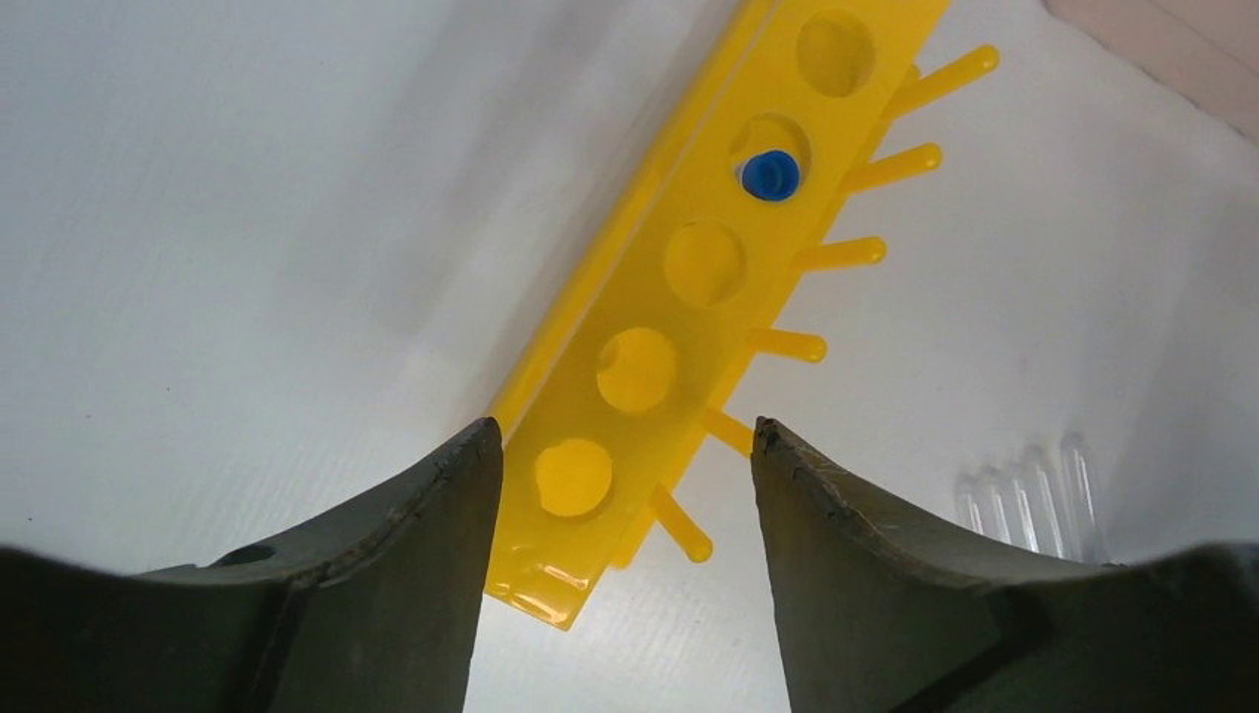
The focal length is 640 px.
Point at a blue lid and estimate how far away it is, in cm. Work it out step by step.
Location: (771, 170)
Opposite edges: (742, 184), (799, 169)
Size in pixels = √((799 − 742)² + (184 − 169)²) = 59 px
True size ≈ 1.6 cm
Distance = focal length × true size ÷ size in pixels = 640 × 1.6 ÷ 59 = 17.4 cm
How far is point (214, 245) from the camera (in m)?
0.218
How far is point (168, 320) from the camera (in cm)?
21.7
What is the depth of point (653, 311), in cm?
16.1
